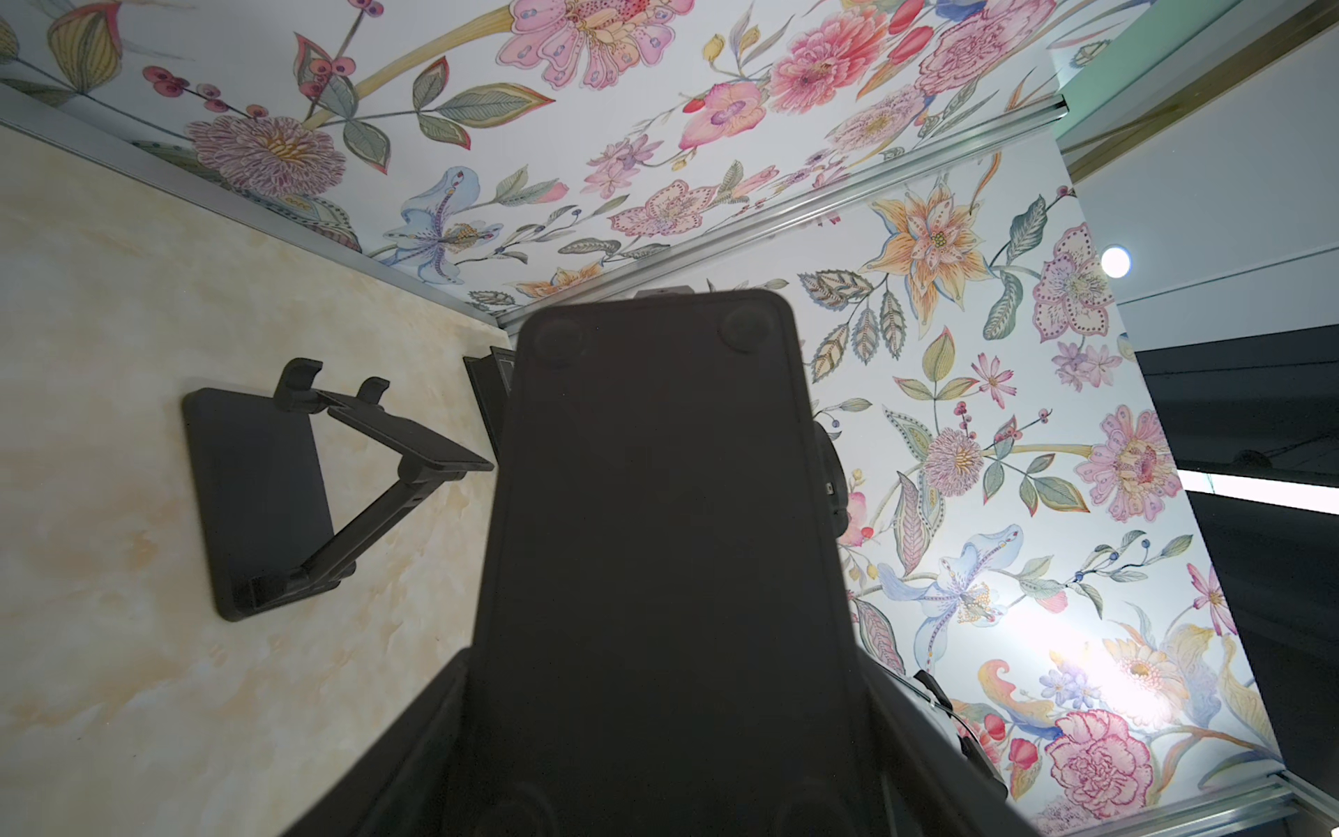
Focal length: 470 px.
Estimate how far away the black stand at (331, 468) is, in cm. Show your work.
True span ≈ 10.4 cm
Edges: (295, 358), (360, 554)
Apparent span = sqrt((360 - 295)^2 + (554 - 358)^2) = 206 px
Depth = focal length * true span / apparent span = 470 * 10.4 / 206 = 23.7 cm
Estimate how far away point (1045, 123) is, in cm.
74.2
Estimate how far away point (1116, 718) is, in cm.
74.3
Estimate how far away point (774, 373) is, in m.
0.088
